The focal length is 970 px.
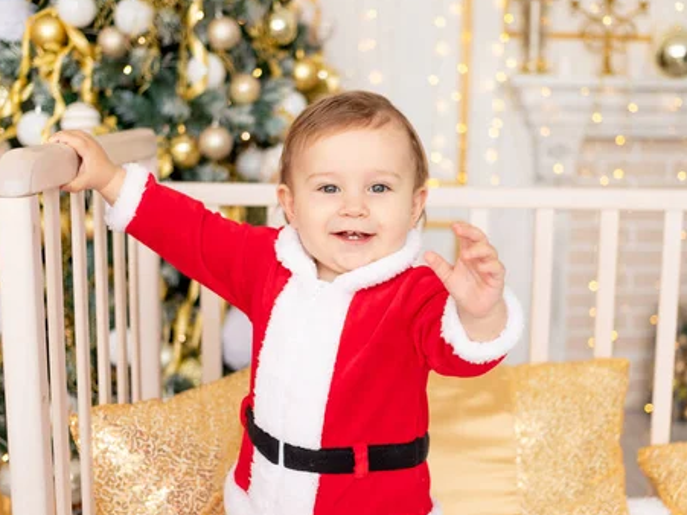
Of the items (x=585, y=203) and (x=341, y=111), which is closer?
(x=341, y=111)

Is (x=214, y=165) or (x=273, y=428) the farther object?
(x=214, y=165)

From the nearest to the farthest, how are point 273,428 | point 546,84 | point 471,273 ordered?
point 471,273 → point 273,428 → point 546,84

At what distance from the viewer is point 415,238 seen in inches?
40.6

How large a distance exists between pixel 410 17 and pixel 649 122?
75cm

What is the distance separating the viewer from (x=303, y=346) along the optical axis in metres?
1.01

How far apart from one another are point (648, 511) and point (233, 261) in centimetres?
77

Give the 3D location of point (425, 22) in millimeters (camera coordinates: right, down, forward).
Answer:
(234, -669, 2748)

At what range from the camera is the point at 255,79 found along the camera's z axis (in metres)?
1.97

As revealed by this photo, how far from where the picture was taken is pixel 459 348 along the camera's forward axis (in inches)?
35.7

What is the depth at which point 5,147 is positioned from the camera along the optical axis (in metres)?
1.81

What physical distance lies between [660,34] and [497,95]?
49cm

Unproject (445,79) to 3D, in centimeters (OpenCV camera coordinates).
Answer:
(29, -51, 278)

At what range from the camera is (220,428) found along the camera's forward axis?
4.37ft

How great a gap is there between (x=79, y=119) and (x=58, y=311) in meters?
0.81

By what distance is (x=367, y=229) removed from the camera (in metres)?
0.98

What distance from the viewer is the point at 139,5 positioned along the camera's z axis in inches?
70.2

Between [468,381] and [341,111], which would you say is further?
[468,381]

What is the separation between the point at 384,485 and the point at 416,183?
1.05 feet

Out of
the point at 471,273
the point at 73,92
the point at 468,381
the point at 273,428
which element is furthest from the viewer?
the point at 73,92

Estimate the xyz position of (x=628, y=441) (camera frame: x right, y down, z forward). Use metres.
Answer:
(0.79, 0.51, 2.66)

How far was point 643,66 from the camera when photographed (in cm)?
277

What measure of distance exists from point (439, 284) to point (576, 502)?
21.5 inches
